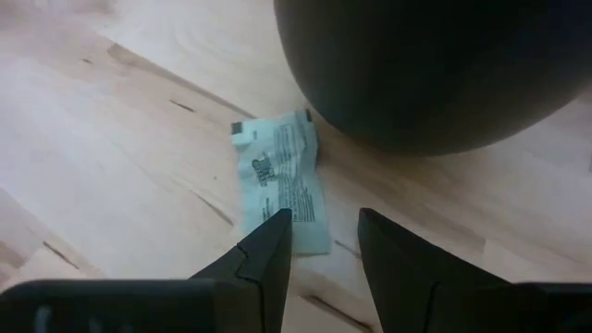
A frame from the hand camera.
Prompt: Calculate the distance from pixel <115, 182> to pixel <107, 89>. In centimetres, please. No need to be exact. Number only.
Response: 6

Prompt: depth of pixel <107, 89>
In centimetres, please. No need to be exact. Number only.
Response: 16

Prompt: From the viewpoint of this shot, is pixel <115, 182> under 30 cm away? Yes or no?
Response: Yes

